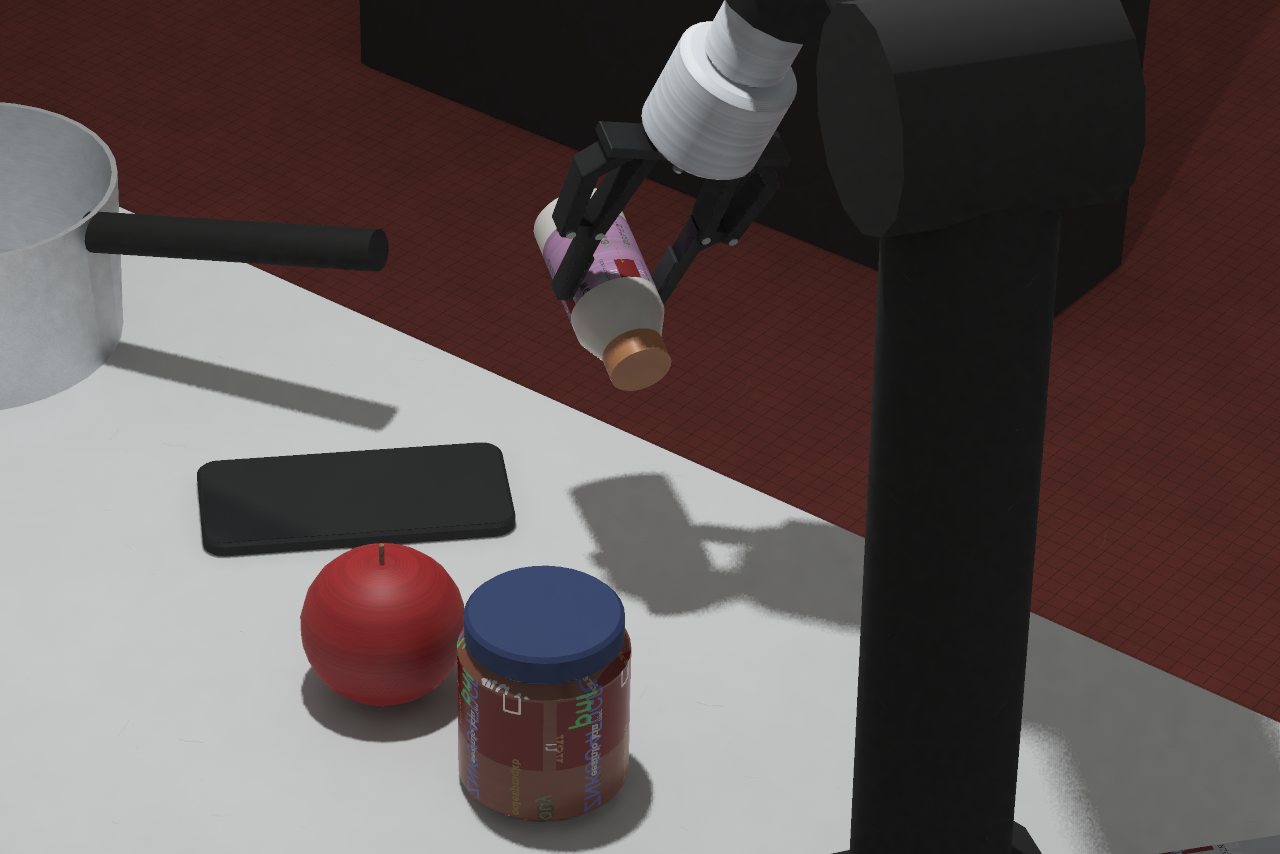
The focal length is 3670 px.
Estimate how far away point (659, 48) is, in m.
3.433
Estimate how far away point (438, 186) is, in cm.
350.5
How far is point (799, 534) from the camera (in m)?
1.854
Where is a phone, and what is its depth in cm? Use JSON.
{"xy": [354, 499], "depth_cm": 185.8}
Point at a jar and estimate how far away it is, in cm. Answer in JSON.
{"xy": [543, 694], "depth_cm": 161.9}
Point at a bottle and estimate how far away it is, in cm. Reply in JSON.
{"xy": [613, 304], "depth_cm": 172.3}
